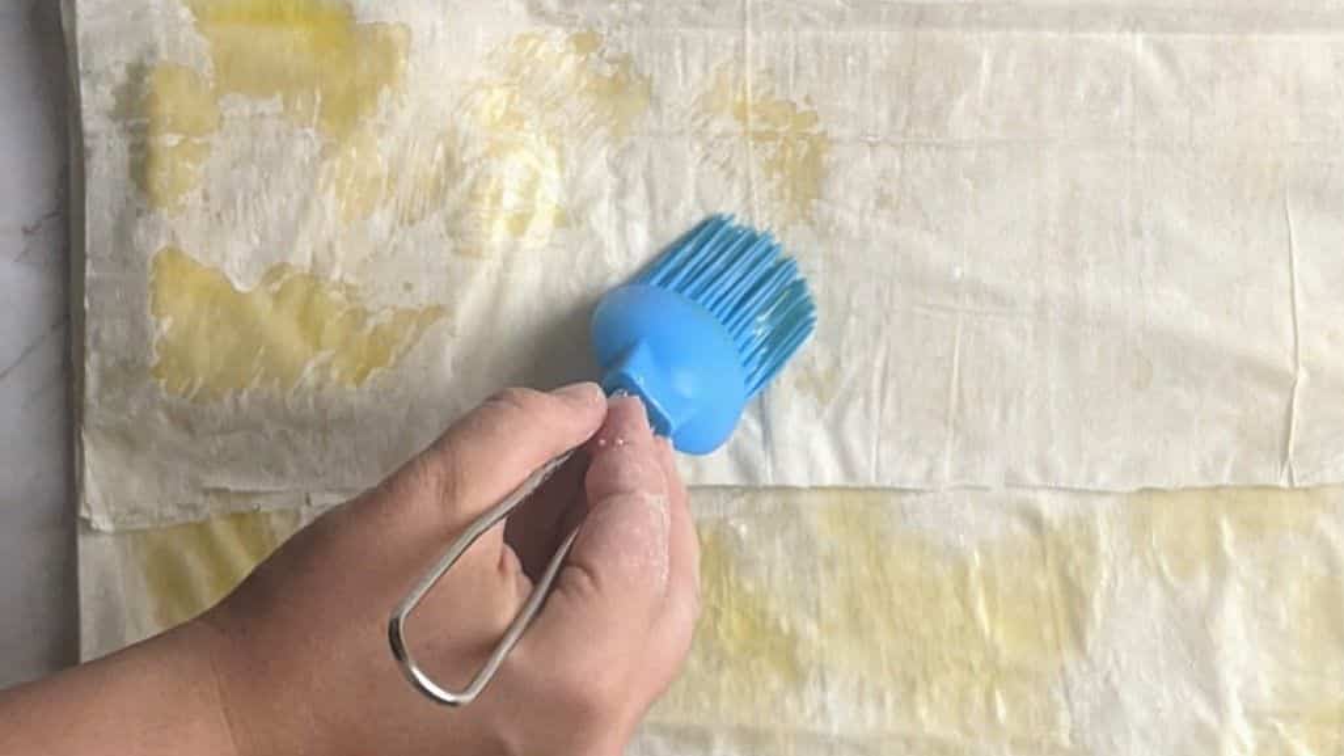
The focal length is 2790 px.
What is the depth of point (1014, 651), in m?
0.767
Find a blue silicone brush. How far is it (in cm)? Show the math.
Pixel: (670, 370)
Edge pixels: (409, 680), (774, 240)
Apparent size = √((774 − 409)² + (680 − 240)²) = 572 px
Real size ≈ 15.2 cm
Depth = focal length × real size / apparent size = 2790 × 15.2 / 572 = 74.1 cm
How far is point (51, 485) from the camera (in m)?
0.779
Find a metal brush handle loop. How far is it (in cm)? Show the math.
Pixel: (523, 613)
Edge pixels: (422, 691), (577, 446)
Apparent size = √((577 − 422)² + (691 − 446)²) = 290 px
Real size ≈ 6.5 cm
Depth = focal length × real size / apparent size = 2790 × 6.5 / 290 = 62.5 cm
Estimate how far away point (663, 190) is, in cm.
76.6
